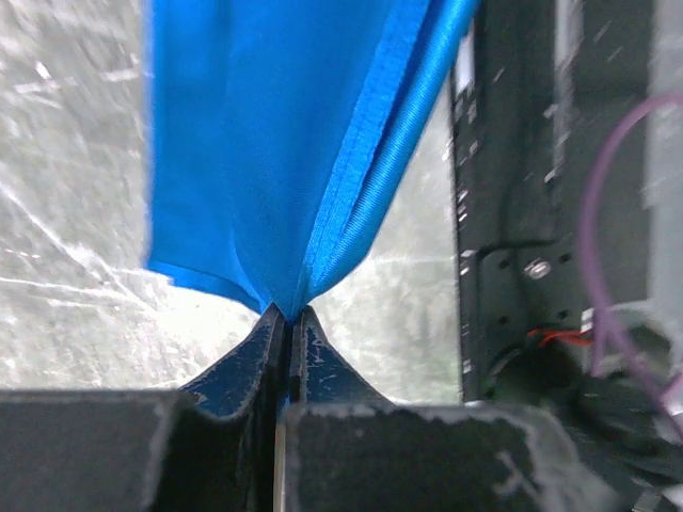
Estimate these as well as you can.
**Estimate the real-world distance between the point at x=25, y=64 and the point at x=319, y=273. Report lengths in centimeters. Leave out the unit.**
27.4

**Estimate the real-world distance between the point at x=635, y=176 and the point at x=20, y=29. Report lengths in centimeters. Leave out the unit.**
40.0

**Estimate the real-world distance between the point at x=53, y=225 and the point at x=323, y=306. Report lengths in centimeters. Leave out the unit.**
19.7

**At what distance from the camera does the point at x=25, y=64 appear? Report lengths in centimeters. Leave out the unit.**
28.0

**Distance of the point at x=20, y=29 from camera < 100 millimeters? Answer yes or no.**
no

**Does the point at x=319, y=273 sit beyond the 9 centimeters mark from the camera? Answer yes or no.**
yes

